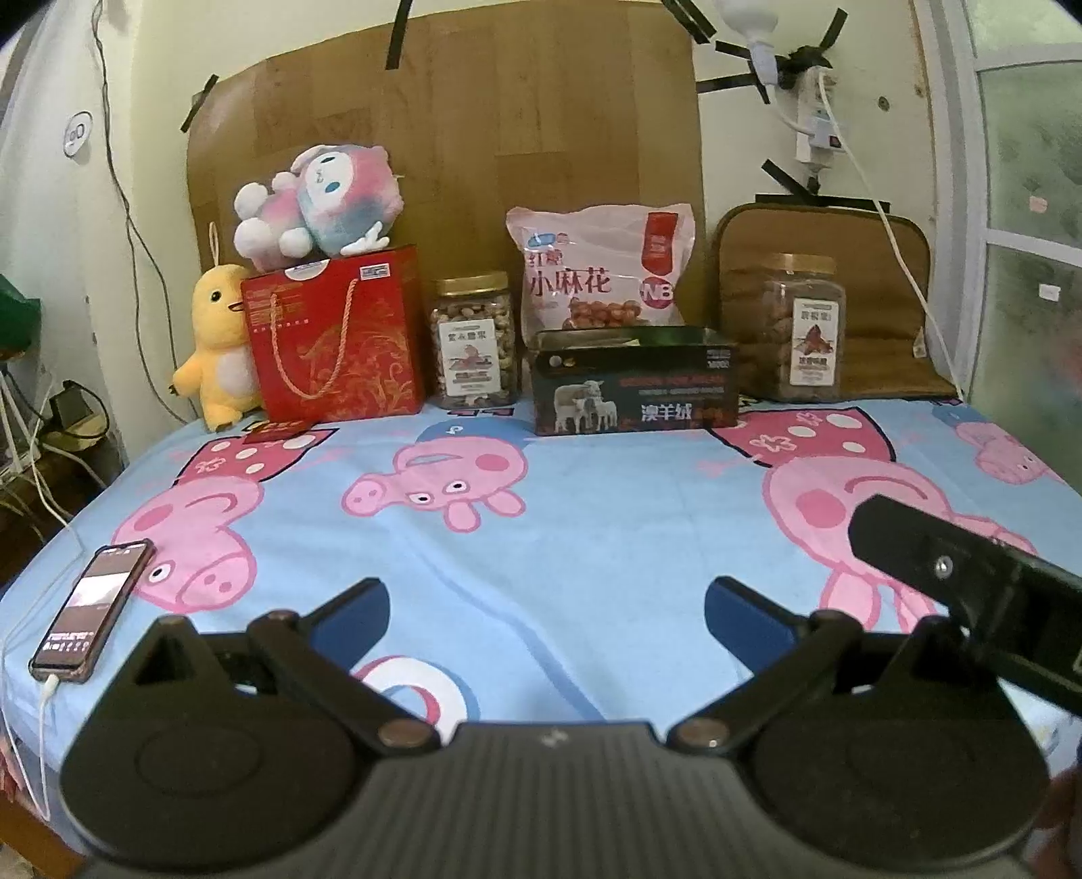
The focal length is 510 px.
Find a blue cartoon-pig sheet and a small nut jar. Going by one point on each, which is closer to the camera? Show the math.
Blue cartoon-pig sheet: at (546, 575), depth ≈ 30.3 cm
Small nut jar: at (471, 318), depth ≈ 54.4 cm
Compare the depths: 30.3 < 54.4
Answer: blue cartoon-pig sheet
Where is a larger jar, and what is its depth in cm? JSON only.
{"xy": [802, 310], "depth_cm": 48.5}
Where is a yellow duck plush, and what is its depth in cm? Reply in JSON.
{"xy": [220, 370], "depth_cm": 55.0}
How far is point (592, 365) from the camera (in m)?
0.46
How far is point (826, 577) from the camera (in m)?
0.28
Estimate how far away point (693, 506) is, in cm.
35.8
